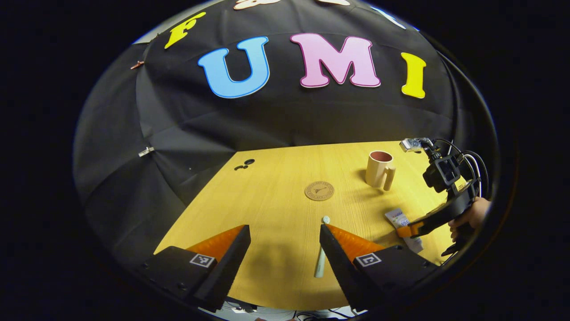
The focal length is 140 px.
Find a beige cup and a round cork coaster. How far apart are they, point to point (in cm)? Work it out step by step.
Beige cup: at (380, 168), depth: about 33.4 cm
Round cork coaster: at (319, 191), depth: about 40.9 cm
Gap across the image: about 18.3 cm
Depth gap = 40.9 - 33.4 = 7.5 cm
Straight-line distance = sqrt(gap across the image^2 + depth gap^2) = sqrt(18.3^2 + 7.5^2) = 19.8 cm
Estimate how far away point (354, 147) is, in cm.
62.3
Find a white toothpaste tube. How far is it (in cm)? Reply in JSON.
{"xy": [396, 217], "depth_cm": 24.7}
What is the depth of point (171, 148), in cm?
58.3
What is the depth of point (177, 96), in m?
0.49
